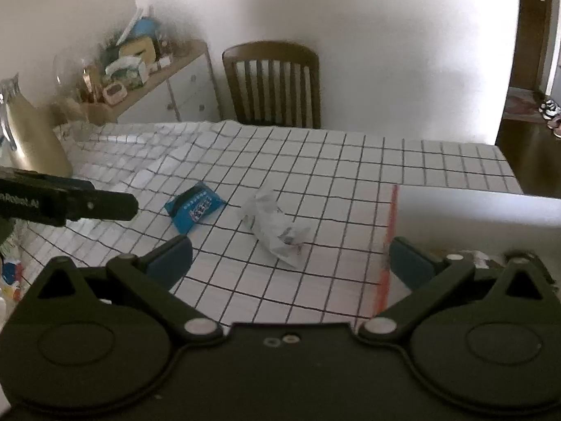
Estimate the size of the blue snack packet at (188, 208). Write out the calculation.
True span ~ 8.6 cm
Edges: (171, 222), (213, 190)
Apparent span = sqrt((213 - 171)**2 + (222 - 190)**2) = 53 px
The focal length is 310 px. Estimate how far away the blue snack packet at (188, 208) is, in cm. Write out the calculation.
Depth = focal length * true span / apparent span = 310 * 8.6 / 53 = 50.3 cm
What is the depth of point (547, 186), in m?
1.398
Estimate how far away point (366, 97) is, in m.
1.237
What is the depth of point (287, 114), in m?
1.311
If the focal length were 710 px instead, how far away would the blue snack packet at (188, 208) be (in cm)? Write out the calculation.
Depth = focal length * true span / apparent span = 710 * 8.6 / 53 = 115.2 cm
